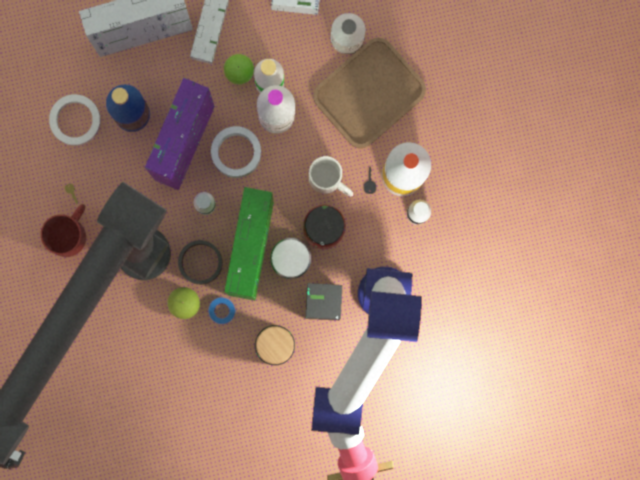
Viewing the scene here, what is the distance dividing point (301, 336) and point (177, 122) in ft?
1.842

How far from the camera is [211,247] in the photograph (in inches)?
161.04

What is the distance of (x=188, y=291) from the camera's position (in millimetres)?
4081

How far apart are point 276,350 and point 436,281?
15.11 inches

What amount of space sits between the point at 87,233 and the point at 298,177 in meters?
0.457

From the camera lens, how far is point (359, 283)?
13.541 feet

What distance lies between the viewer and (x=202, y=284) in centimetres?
412.0

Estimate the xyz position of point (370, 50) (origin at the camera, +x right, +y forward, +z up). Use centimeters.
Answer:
(10.6, 416.4, 39.9)

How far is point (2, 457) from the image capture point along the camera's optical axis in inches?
141.91

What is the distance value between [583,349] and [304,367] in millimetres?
585

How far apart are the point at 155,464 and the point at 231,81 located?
812 millimetres

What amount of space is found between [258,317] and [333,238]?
0.250 m

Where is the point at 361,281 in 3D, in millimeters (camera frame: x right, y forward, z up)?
(86, 4106, -86)

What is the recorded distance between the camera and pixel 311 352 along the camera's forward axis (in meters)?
4.129

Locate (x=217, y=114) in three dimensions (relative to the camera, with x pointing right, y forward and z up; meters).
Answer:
(-0.215, 4.155, 0.264)

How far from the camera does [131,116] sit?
395.2cm

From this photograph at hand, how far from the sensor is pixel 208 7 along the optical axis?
4.131 meters

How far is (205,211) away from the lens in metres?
4.073
